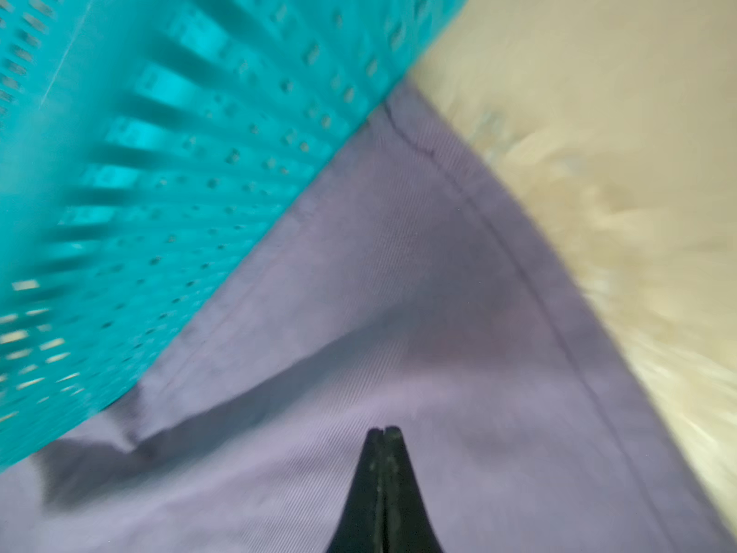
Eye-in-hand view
Tell me which of the spot at <487, 523> and the spot at <181, 528> is more distant from the lens. the spot at <181, 528>
How far off is the spot at <450, 402> from whoever took this picture? 12.9 cm
how far apart the spot at <181, 528> and the spot at <93, 470> 8.1 cm
closest to cam between the spot at <93, 470> and the spot at <310, 323>? the spot at <310, 323>
How far into the scene is the spot at <549, 276>, counting from the camera? 11.3 cm
Is the spot at <421, 478> at less than 8 cm from the camera? no
